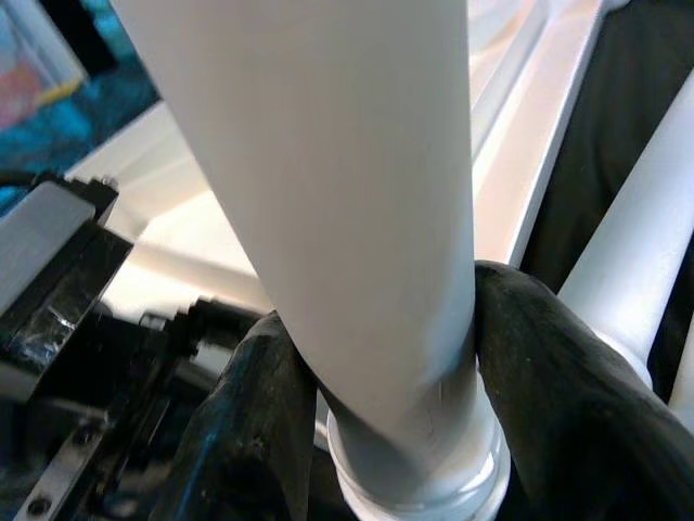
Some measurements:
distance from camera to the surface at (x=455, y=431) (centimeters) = 8.6
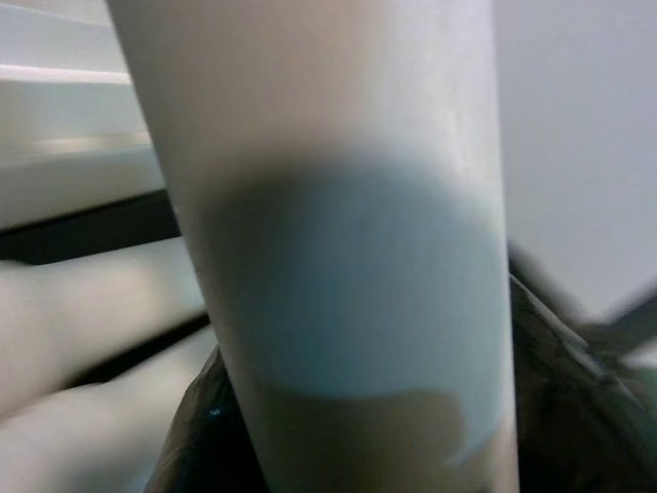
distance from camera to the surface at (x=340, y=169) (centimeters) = 5.0
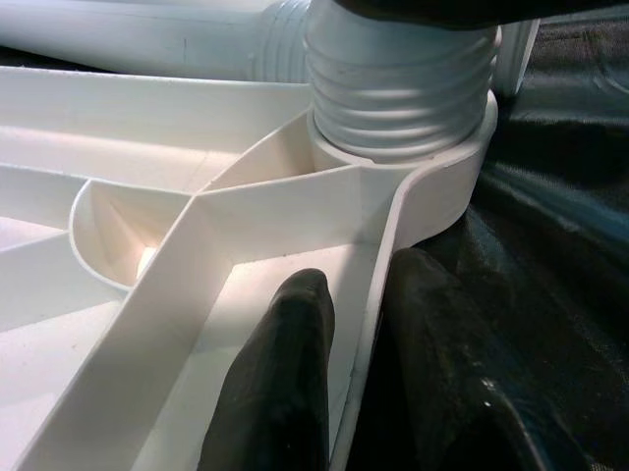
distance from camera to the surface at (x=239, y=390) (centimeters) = 6.1
